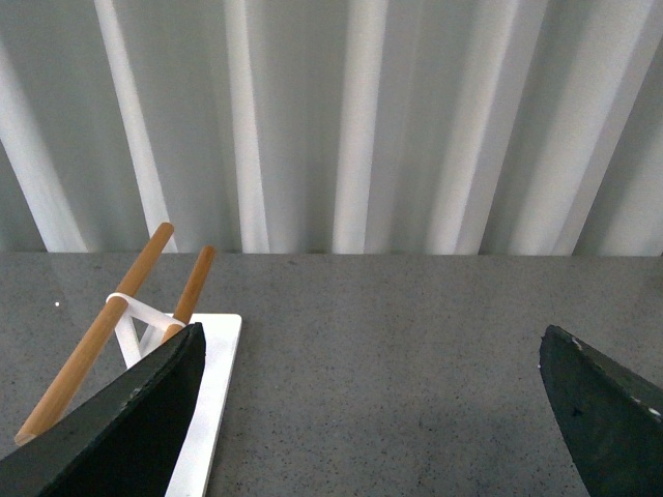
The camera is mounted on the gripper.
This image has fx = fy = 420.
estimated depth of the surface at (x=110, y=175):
0.617m.
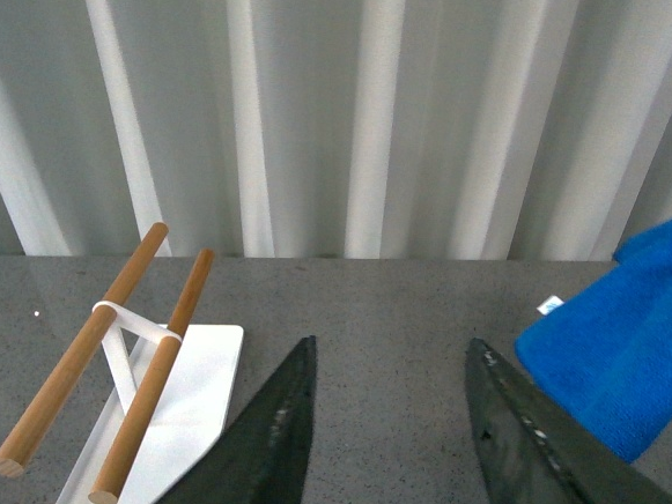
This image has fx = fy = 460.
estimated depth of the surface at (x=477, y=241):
0.670m.
